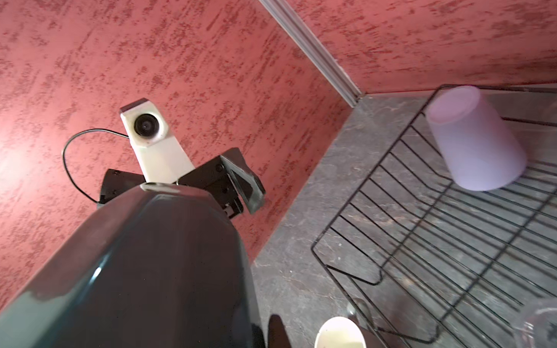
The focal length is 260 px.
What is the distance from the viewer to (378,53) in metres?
0.646

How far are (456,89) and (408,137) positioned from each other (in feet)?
0.751

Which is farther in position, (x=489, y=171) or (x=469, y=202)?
(x=469, y=202)

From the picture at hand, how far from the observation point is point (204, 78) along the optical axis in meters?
0.662

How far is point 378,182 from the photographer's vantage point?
23.20 inches

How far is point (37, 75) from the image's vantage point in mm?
513

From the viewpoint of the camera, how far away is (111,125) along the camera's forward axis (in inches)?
23.27

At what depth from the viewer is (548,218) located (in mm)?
362

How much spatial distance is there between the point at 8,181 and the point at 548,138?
3.300 feet

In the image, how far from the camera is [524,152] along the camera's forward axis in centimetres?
39.5

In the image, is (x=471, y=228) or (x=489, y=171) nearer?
(x=489, y=171)

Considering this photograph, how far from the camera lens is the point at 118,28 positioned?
0.560 m

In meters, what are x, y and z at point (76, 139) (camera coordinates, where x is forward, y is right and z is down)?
(0.566, -0.481, -0.077)

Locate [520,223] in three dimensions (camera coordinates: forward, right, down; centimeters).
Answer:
(37.8, 32.2, 6.4)

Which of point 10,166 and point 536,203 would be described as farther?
point 10,166

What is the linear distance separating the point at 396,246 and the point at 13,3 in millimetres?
865

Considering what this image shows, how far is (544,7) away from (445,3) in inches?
4.66

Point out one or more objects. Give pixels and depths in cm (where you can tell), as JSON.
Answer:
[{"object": "lavender cup", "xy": [474, 140], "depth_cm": 36.0}, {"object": "dark teal mug", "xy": [136, 310]}]
